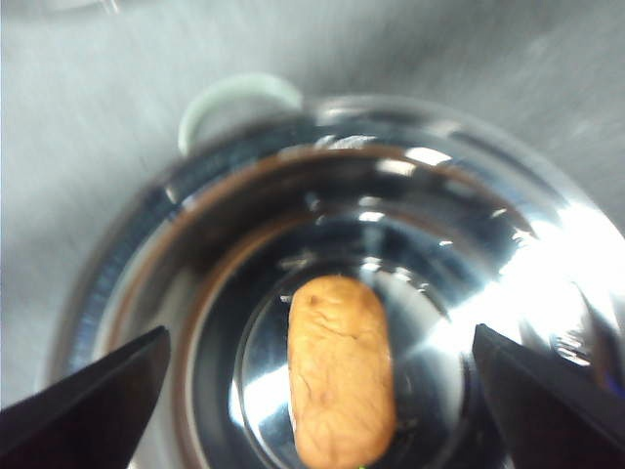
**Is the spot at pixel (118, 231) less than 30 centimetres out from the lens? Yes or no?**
Yes.

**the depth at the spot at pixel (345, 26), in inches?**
15.4 inches.

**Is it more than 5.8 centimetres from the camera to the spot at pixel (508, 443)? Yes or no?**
Yes.

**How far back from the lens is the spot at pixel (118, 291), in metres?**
0.195 metres.

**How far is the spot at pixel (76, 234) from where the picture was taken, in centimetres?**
35.6 centimetres.

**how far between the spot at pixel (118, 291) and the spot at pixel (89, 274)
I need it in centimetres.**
1.4 centimetres.

